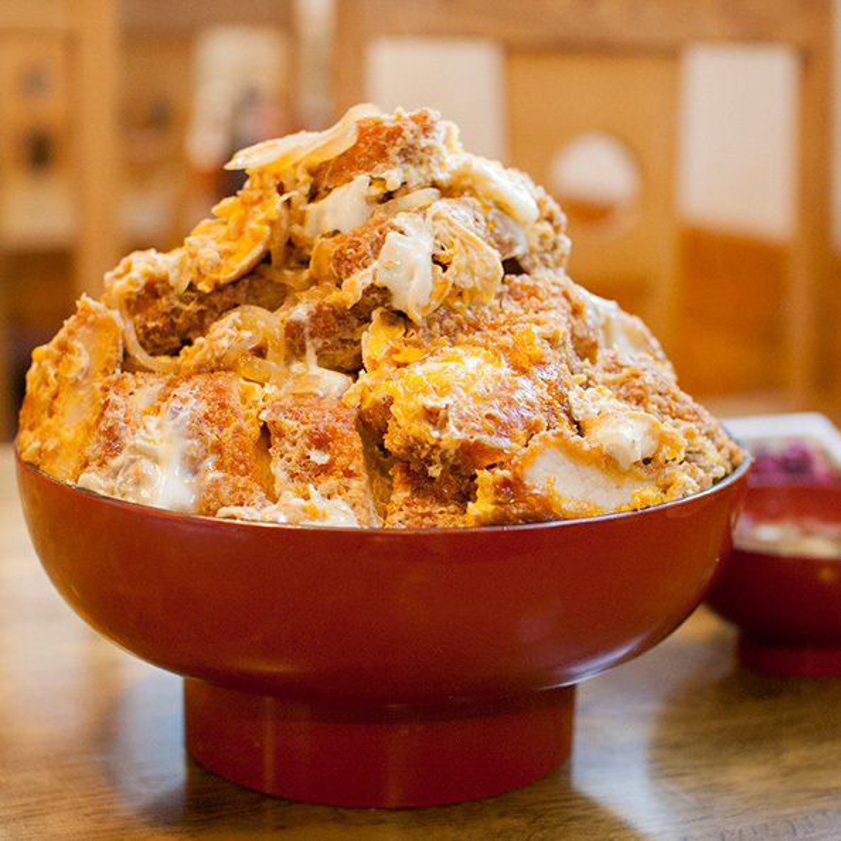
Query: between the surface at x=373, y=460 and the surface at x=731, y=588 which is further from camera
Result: The surface at x=731, y=588
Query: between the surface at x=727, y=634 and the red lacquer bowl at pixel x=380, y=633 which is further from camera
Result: The surface at x=727, y=634
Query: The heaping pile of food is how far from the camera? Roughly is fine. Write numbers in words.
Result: Fifty-four centimetres
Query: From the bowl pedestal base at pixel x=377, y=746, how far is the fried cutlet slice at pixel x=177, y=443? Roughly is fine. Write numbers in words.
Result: Eleven centimetres
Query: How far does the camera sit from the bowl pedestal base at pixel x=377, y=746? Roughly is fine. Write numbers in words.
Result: Fifty-four centimetres
